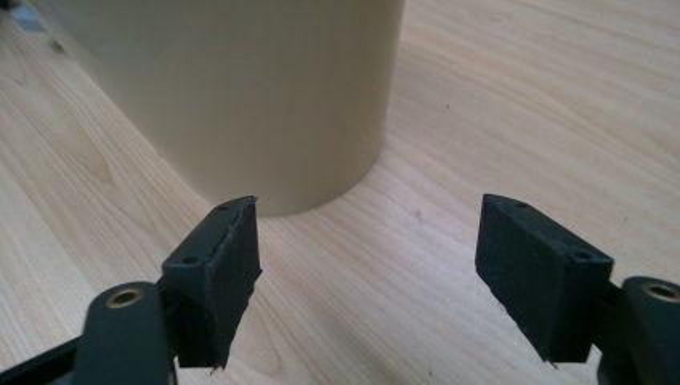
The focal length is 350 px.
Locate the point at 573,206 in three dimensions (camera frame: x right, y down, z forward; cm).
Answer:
(12.5, 0.8, 18.5)

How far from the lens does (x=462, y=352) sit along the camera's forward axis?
14.9cm

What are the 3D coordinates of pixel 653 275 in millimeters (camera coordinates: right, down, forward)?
(148, 39, 163)

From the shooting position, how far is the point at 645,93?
0.754 feet

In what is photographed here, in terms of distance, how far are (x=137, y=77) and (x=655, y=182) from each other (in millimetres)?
254

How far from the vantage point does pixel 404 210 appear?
0.189 m

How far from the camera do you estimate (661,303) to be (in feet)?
0.194

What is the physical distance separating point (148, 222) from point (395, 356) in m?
0.148

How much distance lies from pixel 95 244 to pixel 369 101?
0.537ft

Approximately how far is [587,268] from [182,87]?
0.120 m

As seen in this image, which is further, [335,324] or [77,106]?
[77,106]

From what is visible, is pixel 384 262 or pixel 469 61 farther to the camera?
pixel 469 61

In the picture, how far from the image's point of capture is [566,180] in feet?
0.638

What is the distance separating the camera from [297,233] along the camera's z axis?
0.185m

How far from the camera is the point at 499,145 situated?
0.691 feet

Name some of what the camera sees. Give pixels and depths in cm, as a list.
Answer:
- beige canister [241, 89]: 11.7 cm

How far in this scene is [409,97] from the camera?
0.781 feet

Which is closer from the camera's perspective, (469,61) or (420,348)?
(420,348)
